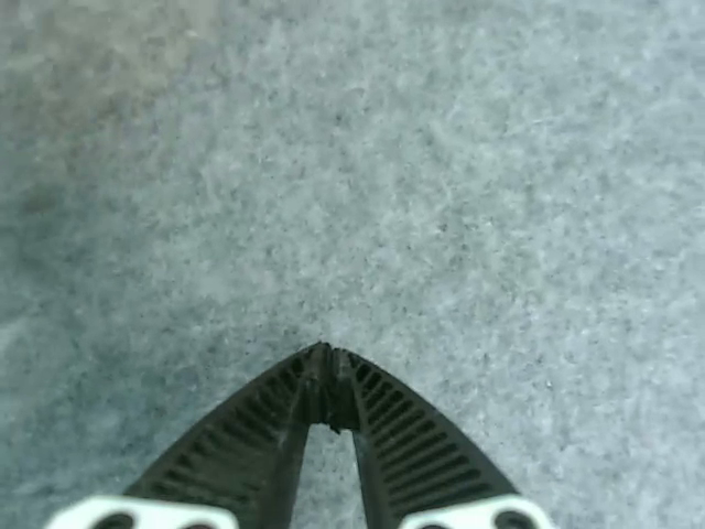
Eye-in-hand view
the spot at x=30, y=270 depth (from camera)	142 millimetres
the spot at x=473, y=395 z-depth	134 millimetres
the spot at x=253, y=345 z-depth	137 millimetres
